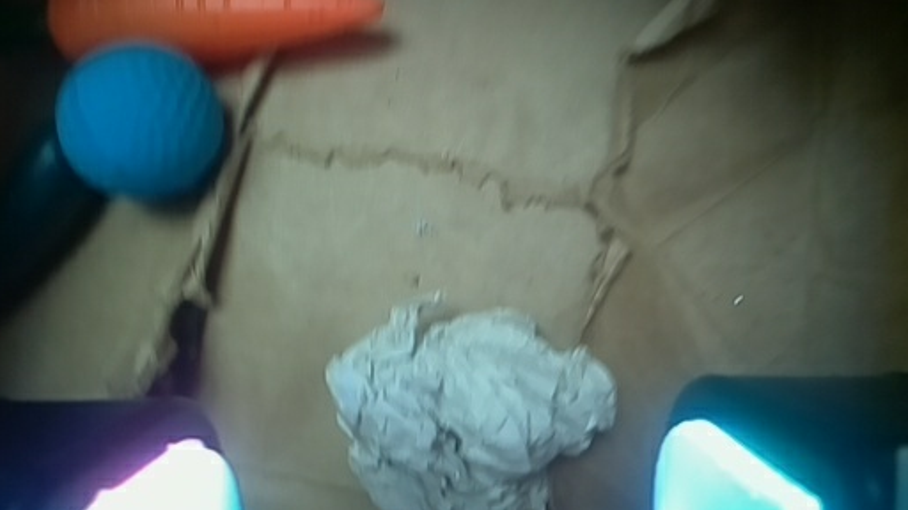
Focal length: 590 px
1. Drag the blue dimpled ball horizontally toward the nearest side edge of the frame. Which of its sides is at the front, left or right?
Left.
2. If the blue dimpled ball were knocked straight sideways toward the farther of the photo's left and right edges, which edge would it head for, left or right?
Right.
